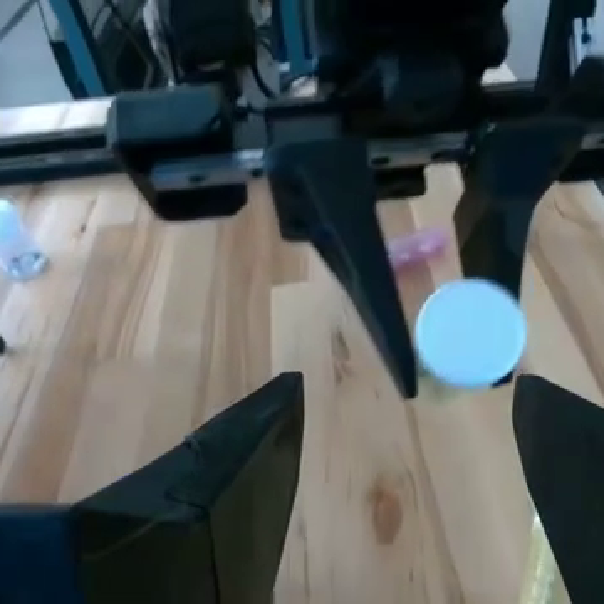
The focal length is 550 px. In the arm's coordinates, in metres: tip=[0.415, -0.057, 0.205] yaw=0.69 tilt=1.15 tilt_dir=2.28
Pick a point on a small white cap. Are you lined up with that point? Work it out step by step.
Small white cap: pixel (472, 319)
Spot straight below the gripper: below the picture
Offset right in the picture ≈ 0.016 m
Offset up in the picture ≈ 0.033 m
Picture right, in the arm's axes = (cos(yaw), sin(yaw)) = (cos(0.69), sin(0.69)) = (0.771, 0.637)
Picture up, in the arm's axes = (-sin(yaw), cos(yaw)) = (-0.637, 0.771)
Move = offset right × picture right + offset up × picture up = 0.016 × (0.771, 0.637) + 0.033 × (-0.637, 0.771) = (-0.009, 0.036) m
New position = tip + move = (0.415, -0.057) + (-0.009, 0.036) = (0.406, -0.021) m
Distance to move = √((-0.009)² + 0.036²) = 0.037 m
Lined up (within 0.02 m)? 0.037 ≥ 0.02, so no
